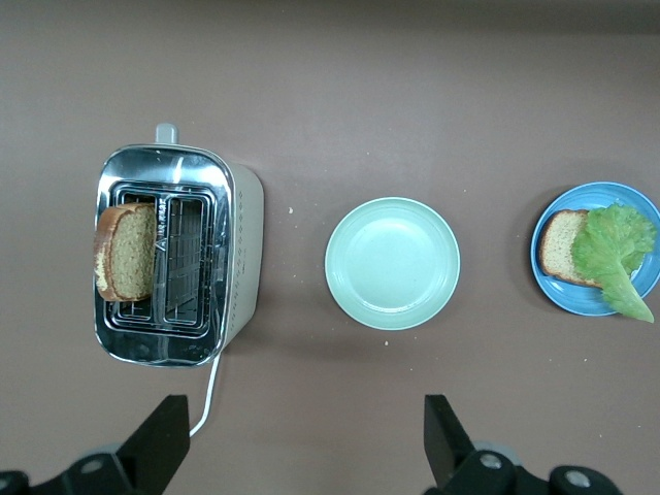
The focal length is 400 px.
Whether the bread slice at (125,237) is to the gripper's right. Nope
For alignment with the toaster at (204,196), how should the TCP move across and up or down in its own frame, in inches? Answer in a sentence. The sideways and vertical offset from the gripper's axis to the toaster at (204,196) is 5.0 in left and 3.9 in up.
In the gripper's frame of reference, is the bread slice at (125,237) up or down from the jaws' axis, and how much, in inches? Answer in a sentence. For the arm to point straight at the bread slice at (125,237), its up/down shift in the tool frame is 2.2 in up.
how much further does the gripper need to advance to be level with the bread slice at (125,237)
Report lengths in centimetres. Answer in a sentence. The along-axis distance from the fingertips to the bread slice at (125,237) works out to 25.2 cm.
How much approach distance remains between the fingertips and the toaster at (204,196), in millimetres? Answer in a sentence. Moving straight along its axis, the tool tip reaches the level of the toaster at (204,196) after 272 mm.
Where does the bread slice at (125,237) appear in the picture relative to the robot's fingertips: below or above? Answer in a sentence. In the picture, the bread slice at (125,237) is above the robot's fingertips.
